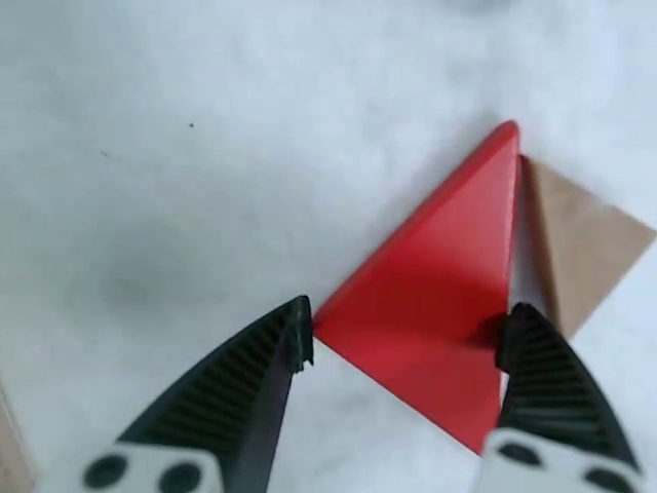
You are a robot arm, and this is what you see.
distance from camera to the point at (352, 149), in cm?

Seen from the camera, the point at (352, 149) lies at a depth of 11.8 centimetres.

What's the camera's distance to the point at (32, 195), in cm?

The point at (32, 195) sits 12.8 centimetres from the camera.

Is the point at (178, 343) in front of the point at (29, 105), as seen from the camera?

No.

What's the spatial distance between the point at (352, 149) and the point at (269, 421), in cm?

distance from the point at (352, 149) to the point at (269, 421) is roughly 6.7 centimetres

Where along the depth axis is the point at (465, 298), counting from the camera, in cm?

The estimated depth of the point at (465, 298) from the camera is 12.0 centimetres.

